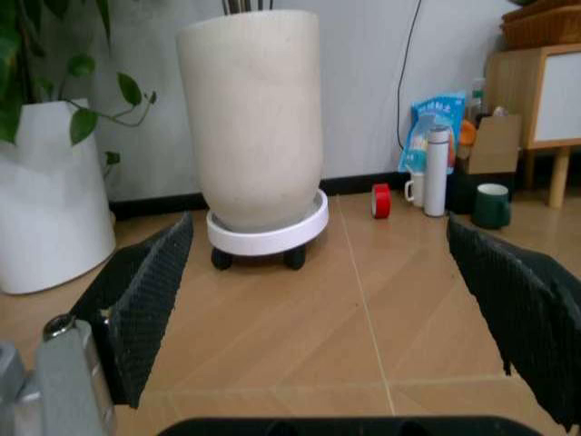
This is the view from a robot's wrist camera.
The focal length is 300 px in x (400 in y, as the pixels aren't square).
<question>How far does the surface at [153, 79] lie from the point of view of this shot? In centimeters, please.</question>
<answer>124 centimeters</answer>
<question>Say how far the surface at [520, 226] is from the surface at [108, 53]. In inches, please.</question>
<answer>64 inches</answer>
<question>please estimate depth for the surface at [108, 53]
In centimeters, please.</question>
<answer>122 centimeters</answer>
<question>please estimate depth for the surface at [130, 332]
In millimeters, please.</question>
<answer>79 millimeters</answer>
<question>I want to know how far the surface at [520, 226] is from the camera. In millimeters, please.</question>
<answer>930 millimeters</answer>
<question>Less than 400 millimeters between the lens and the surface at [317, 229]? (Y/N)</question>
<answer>N</answer>
